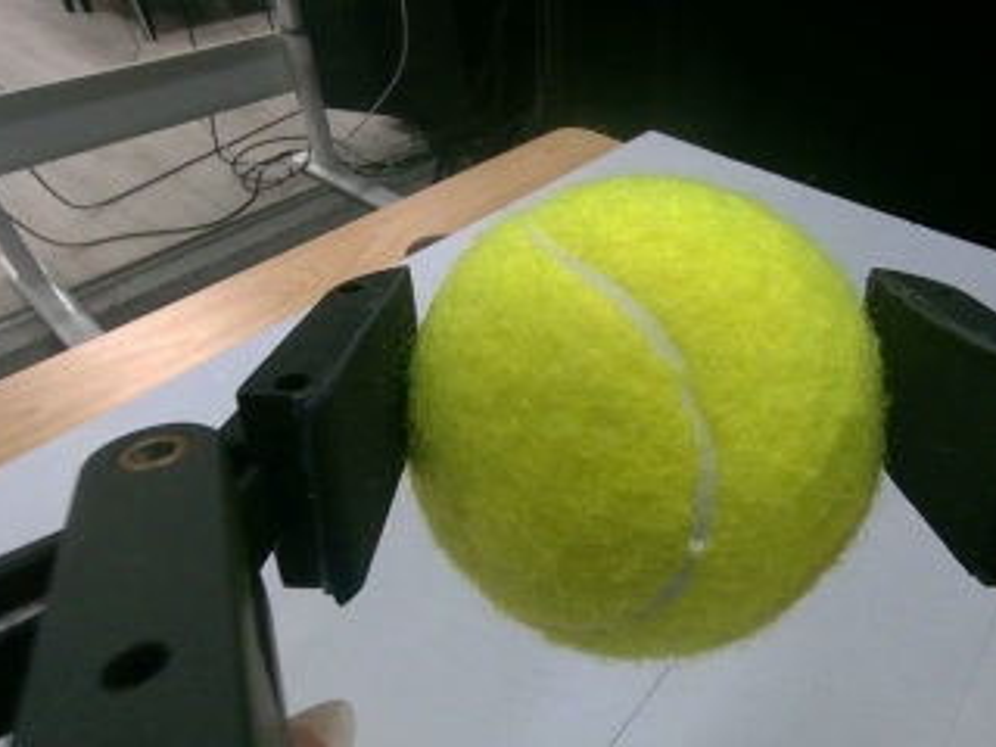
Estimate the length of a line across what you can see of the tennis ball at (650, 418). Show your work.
Actual span ≈ 6.6 cm
Edges: (412, 418), (882, 418)
Span in the image = 882 − 412 = 470 px
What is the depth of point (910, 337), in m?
0.10
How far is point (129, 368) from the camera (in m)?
0.40
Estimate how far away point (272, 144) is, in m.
2.19
